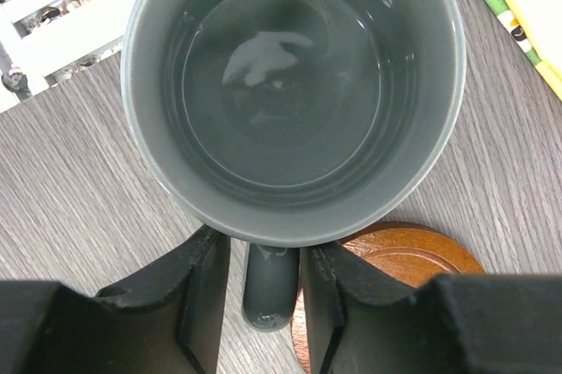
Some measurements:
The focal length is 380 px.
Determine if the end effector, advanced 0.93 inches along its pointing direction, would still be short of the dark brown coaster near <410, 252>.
No.
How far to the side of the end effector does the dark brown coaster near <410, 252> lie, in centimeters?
right: 7.4
